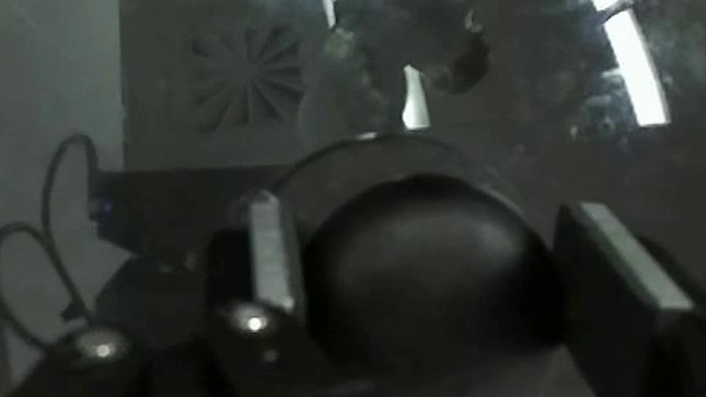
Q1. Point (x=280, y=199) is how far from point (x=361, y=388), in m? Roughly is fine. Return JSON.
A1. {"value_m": 0.06}

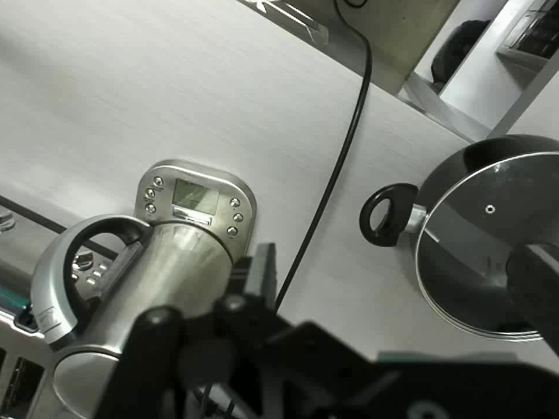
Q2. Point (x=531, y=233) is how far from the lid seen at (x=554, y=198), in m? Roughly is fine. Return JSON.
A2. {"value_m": 0.06}

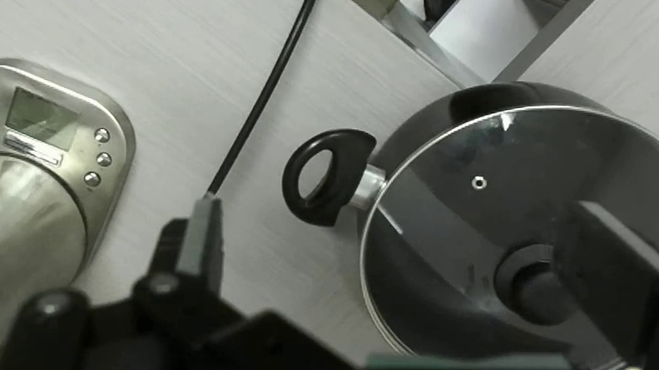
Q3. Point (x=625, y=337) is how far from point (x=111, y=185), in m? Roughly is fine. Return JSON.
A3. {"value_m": 0.50}

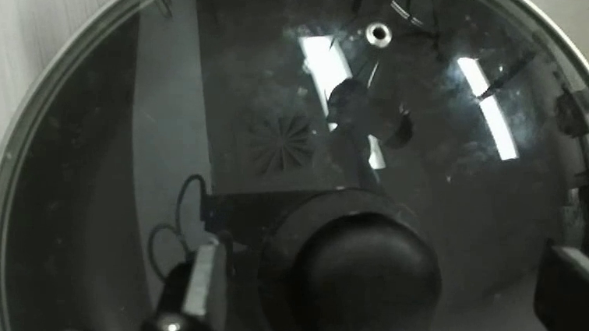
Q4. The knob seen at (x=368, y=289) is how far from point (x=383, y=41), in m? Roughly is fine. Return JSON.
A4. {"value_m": 0.09}

